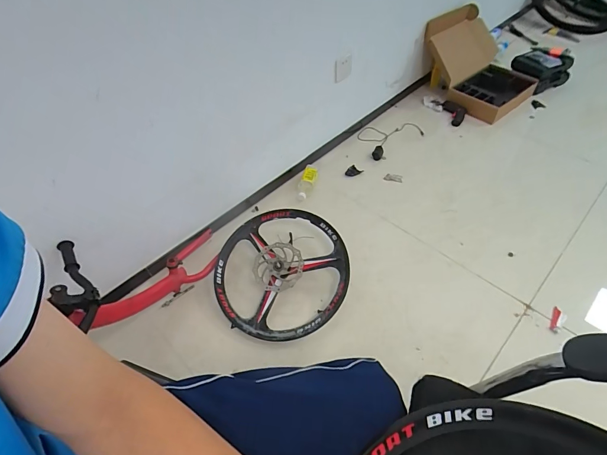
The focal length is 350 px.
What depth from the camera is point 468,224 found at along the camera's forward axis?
1.239 metres

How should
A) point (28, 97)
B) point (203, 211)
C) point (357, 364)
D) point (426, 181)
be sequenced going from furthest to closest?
point (426, 181), point (203, 211), point (28, 97), point (357, 364)

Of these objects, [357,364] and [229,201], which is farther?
[229,201]

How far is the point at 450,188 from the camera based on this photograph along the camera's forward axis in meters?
1.354

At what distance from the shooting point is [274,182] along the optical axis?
4.553ft

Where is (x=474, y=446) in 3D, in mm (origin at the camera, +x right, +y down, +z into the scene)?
(196, 251, 399)

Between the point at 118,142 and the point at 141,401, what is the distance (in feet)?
1.934

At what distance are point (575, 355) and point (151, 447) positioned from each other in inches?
15.68

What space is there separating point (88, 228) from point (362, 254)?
31.66 inches

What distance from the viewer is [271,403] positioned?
1.343 feet

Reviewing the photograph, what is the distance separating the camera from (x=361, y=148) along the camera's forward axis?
154.6 centimetres

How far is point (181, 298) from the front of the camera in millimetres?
1100

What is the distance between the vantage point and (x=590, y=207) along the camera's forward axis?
1.248m

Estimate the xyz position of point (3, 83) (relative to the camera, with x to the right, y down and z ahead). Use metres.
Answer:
(-0.578, -0.277, 0.672)

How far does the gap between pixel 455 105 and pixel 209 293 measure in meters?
1.388

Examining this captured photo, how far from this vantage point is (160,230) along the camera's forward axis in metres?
0.994

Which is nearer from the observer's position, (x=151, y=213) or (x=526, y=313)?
(x=151, y=213)

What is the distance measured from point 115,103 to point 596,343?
2.569ft

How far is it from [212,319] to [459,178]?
107.8 centimetres

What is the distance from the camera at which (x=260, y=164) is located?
125.2 cm

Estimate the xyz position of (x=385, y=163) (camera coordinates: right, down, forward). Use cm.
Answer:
(35.0, -27.4, 149.1)

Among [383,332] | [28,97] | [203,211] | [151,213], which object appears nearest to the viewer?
[28,97]
